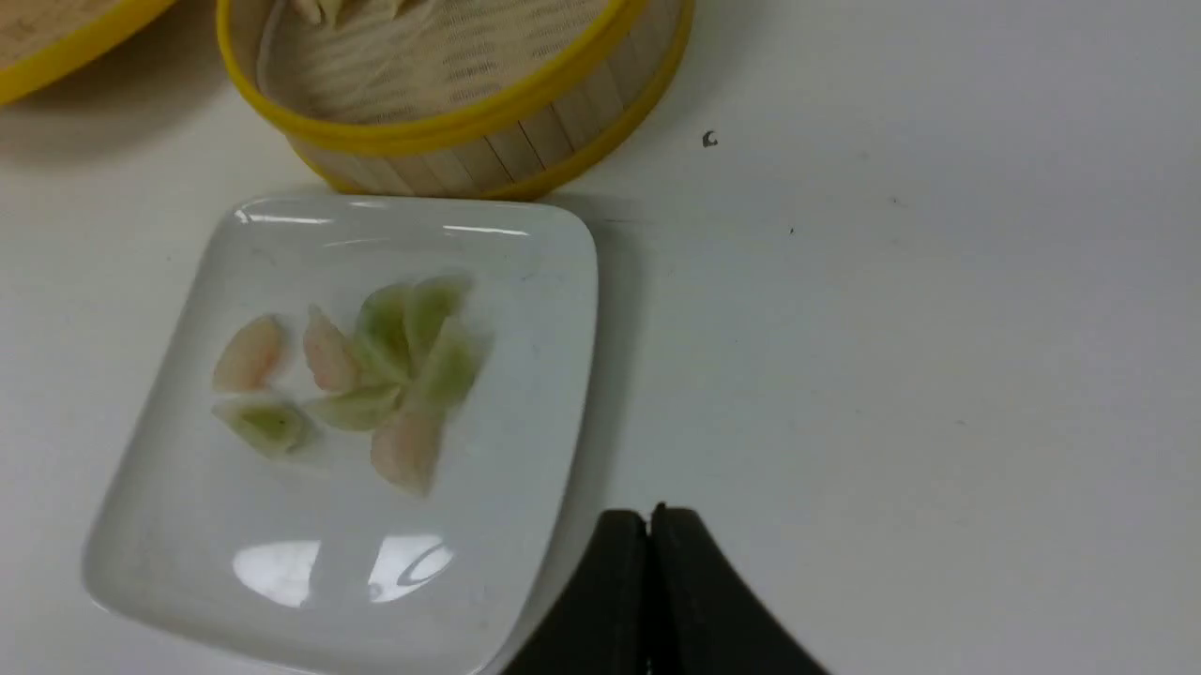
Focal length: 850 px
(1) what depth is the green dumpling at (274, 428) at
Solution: Approximately 43 cm.
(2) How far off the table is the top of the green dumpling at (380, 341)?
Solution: It reaches 2 cm.
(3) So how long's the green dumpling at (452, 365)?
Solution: Approximately 4 cm.
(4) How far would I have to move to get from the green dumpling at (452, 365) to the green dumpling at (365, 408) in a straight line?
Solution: Roughly 5 cm in a straight line.
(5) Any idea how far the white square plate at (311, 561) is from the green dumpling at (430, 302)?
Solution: About 14 cm, straight-line.
